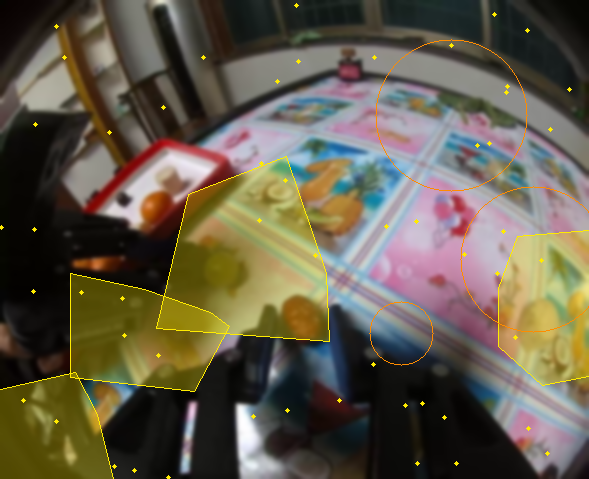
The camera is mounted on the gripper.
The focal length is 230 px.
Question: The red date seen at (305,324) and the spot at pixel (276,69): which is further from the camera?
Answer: the spot at pixel (276,69)

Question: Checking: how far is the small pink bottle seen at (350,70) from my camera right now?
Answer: approx. 38.6 centimetres

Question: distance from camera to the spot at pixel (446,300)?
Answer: approx. 11.9 centimetres

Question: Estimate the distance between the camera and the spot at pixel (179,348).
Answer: approx. 13.0 centimetres

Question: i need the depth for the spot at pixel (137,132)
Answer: approx. 134.2 centimetres

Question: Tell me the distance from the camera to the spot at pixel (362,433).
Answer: approx. 8.8 centimetres

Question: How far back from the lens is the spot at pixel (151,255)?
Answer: approx. 13.9 centimetres

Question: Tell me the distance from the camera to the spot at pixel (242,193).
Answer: approx. 21.2 centimetres

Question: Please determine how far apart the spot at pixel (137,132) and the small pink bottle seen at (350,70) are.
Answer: approx. 187.8 centimetres

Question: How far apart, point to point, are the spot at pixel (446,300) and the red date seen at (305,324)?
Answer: approx. 9.0 centimetres

